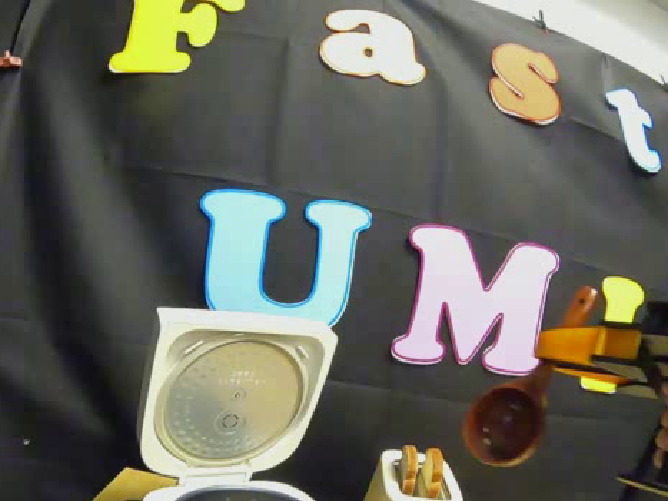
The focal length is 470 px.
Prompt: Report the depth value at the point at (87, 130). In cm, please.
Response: 85.6 cm.

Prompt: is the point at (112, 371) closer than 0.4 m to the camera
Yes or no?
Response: No.

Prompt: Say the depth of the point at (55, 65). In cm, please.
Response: 85.1 cm.

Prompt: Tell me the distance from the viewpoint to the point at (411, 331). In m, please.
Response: 0.900 m.

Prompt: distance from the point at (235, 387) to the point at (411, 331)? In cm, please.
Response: 47.0 cm.

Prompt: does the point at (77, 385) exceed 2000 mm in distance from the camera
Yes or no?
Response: No.

